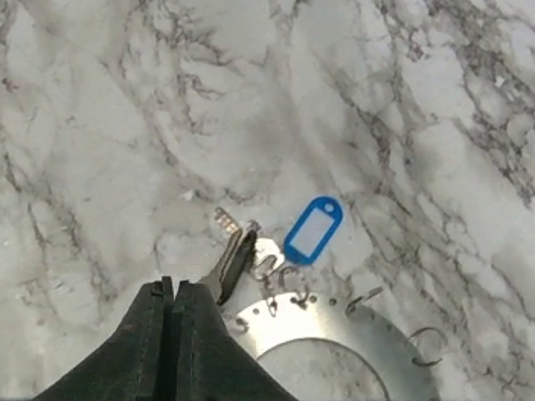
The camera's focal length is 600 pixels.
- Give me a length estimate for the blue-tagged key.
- From one end to the other, the blue-tagged key is roughly 4.8 centimetres.
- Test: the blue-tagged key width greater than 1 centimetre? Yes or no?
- yes
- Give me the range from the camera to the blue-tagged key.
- Along the camera's viewing axis, the blue-tagged key is 36.8 centimetres out.
